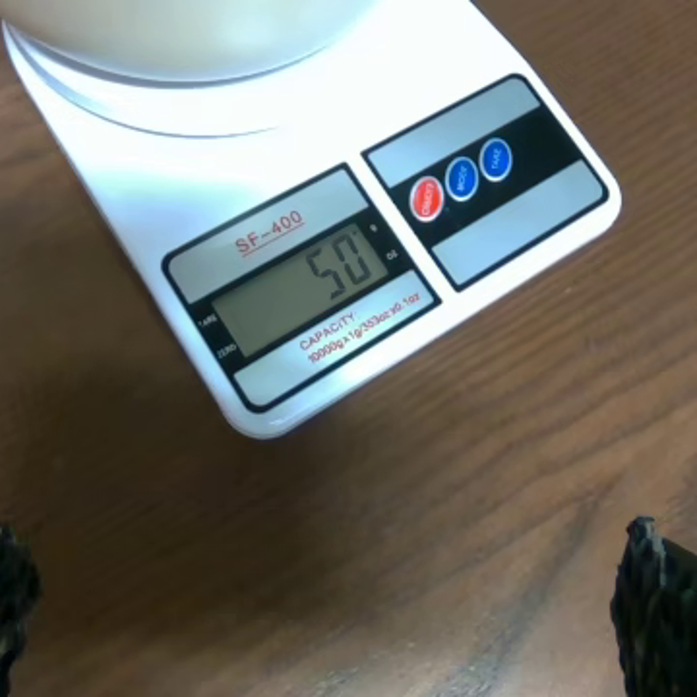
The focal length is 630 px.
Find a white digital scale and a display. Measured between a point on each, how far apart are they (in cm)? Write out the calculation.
White digital scale: pixel (339, 194), depth ≈ 19.7 cm
Display: pixel (335, 268), depth ≈ 19.1 cm
Offset in the image plane ≈ 2.4 cm
Depth offset = 19.7 - 19.1 = 0.6 cm
Distance = √(offset in the image plane² + depth offset²) = √(2.4² + 0.6²) = 2.5 cm
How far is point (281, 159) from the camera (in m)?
0.198
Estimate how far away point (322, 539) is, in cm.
18.2
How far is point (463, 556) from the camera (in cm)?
18.2
